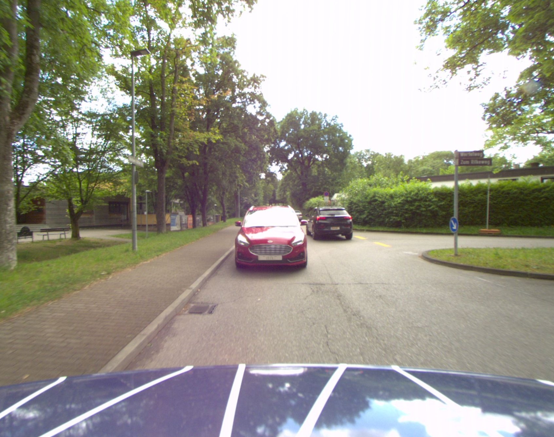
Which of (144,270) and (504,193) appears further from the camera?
(504,193)

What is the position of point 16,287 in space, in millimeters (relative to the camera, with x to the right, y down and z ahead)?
(-4732, 1248, 4905)

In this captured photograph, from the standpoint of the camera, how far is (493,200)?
56.1 feet

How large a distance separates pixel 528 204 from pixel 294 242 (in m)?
15.5

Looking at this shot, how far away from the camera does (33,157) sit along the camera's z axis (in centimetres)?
1084

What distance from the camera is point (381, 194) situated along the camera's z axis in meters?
20.9

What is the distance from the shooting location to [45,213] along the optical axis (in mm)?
24825

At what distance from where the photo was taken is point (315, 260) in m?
9.58

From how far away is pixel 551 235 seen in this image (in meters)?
16.0

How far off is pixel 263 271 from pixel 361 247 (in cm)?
595

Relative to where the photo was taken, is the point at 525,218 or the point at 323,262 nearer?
the point at 323,262

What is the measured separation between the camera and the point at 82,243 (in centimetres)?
1818

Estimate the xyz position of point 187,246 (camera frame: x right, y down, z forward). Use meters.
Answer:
(-3.67, 1.11, 11.63)

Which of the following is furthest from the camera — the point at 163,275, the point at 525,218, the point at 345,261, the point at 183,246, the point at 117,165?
the point at 117,165

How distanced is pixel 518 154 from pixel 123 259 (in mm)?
24712

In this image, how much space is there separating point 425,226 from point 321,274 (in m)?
13.6

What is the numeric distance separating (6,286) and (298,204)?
175 feet

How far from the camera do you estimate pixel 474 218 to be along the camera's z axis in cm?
1791

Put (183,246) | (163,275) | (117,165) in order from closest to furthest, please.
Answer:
(163,275), (183,246), (117,165)

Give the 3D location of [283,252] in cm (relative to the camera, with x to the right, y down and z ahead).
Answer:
(11, 82, 722)

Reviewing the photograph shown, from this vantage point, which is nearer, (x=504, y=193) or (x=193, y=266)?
(x=193, y=266)

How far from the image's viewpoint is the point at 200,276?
6.89m

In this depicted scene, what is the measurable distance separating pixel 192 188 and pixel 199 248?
12.9 meters
